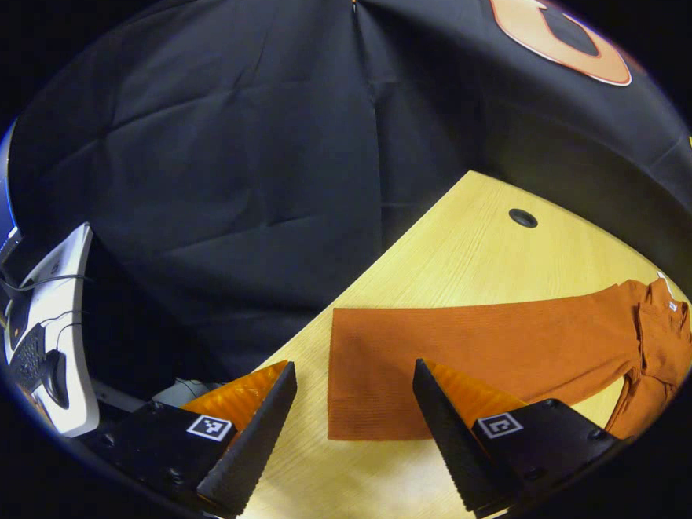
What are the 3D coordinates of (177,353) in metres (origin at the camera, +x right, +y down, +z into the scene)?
(-0.659, 0.405, 0.745)

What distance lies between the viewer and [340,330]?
0.20m

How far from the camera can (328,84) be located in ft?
1.26

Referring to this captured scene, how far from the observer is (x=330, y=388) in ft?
0.52

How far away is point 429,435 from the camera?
12.6 cm

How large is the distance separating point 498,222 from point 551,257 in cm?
10.5

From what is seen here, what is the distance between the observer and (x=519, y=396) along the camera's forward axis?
0.449 feet

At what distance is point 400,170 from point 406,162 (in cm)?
2.8

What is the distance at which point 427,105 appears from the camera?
0.40 m

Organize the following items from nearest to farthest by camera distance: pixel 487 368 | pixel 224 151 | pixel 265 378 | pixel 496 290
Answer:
1. pixel 265 378
2. pixel 487 368
3. pixel 496 290
4. pixel 224 151

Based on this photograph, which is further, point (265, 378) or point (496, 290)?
point (496, 290)

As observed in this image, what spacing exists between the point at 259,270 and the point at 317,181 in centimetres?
30.5

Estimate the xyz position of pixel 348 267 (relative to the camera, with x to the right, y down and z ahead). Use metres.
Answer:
(0.006, 0.024, 0.691)

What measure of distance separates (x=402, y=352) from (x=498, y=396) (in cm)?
10.1

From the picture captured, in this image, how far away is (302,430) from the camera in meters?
0.14

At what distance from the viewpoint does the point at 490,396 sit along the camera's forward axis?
0.281 ft

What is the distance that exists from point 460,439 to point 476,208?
38.8 centimetres

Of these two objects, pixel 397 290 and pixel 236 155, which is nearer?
pixel 397 290

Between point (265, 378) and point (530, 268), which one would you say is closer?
point (265, 378)

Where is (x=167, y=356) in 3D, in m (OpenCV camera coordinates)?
(-0.671, 0.399, 0.695)

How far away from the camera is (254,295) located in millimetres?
689

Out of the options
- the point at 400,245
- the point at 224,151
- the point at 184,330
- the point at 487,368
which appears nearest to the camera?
the point at 487,368

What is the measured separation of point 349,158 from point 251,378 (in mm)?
511
